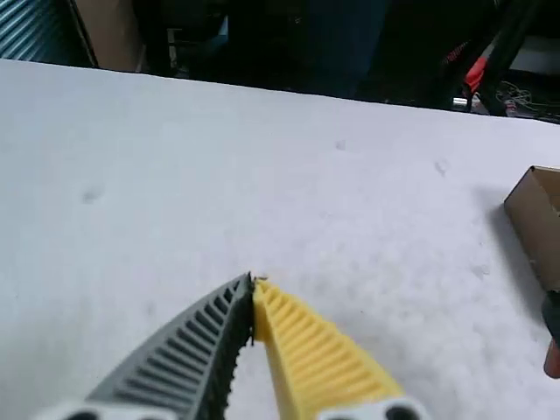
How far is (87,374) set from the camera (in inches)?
9.03

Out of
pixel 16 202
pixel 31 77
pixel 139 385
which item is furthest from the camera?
pixel 31 77

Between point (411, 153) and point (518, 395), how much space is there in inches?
8.84

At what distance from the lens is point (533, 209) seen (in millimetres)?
330

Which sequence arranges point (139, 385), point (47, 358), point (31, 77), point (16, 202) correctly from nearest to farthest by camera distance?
point (139, 385), point (47, 358), point (16, 202), point (31, 77)

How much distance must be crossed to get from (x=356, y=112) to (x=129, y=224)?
25.9 cm

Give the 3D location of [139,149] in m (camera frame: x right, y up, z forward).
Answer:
(-0.116, 0.049, 0.347)

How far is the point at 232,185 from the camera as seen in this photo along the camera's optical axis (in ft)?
1.109

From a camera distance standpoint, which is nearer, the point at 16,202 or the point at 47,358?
the point at 47,358

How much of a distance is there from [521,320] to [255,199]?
0.730 feet

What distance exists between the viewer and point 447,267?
1.047 ft

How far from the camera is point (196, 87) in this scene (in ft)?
1.338

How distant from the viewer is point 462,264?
0.323m

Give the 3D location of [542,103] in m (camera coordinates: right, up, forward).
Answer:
(1.132, 0.428, 1.671)

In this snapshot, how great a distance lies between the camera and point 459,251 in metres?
0.331

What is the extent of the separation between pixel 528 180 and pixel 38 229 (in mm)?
390

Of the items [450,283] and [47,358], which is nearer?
[47,358]

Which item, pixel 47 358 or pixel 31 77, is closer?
pixel 47 358

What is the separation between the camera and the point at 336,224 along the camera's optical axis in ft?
1.081

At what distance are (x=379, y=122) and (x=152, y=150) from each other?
23.2 centimetres

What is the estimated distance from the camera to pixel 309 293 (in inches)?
11.20

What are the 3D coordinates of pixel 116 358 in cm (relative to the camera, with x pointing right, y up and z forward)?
(-9.3, -9.1, 23.8)

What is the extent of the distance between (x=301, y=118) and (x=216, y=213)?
5.86 inches
